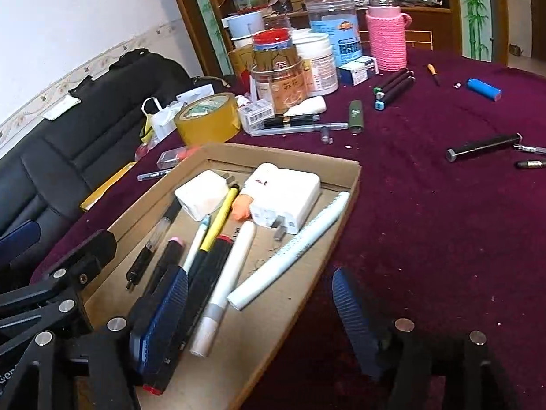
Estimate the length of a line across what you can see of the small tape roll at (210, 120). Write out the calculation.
Actual size ≈ 10.0 cm
Opposite edges: (176, 126), (238, 114)
Size in pixels = √((238 − 176)² + (126 − 114)²) = 63 px
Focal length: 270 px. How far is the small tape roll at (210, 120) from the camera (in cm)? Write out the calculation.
Distance from the camera = focal length × actual size ÷ size in pixels = 270 × 10.0 ÷ 63 = 42.9 cm
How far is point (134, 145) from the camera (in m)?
1.177
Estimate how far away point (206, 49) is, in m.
1.580
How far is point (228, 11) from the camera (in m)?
1.229
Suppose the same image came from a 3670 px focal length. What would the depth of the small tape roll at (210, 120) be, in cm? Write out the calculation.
Distance from the camera = focal length × actual size ÷ size in pixels = 3670 × 10.0 ÷ 63 = 582.5 cm
